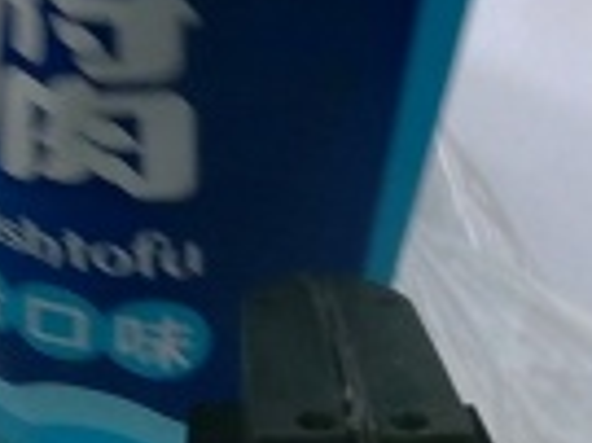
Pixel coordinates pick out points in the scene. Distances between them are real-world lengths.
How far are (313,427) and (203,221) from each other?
0.041 m

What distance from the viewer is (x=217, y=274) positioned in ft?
0.384

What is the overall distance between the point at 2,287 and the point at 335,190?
58mm

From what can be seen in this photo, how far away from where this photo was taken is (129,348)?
136mm

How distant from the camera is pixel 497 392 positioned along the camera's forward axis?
25.1cm

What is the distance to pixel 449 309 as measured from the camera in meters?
0.273

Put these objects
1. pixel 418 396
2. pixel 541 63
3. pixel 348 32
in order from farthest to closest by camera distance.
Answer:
pixel 541 63
pixel 348 32
pixel 418 396

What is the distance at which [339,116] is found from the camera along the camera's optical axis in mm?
119

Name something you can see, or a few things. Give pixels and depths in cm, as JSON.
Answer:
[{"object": "pouch", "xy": [142, 32], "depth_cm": 10.8}]

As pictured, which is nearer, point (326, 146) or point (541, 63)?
point (326, 146)

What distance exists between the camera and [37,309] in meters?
0.140

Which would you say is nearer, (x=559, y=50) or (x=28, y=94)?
(x=28, y=94)

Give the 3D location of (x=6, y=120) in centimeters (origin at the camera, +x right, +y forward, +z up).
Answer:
(-3.7, 12.1, 1.3)

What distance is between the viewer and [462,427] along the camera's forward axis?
0.264 feet

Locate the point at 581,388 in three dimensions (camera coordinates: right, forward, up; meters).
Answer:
(0.074, 0.251, -0.044)

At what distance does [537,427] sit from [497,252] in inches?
2.51

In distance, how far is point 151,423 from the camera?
0.152 metres
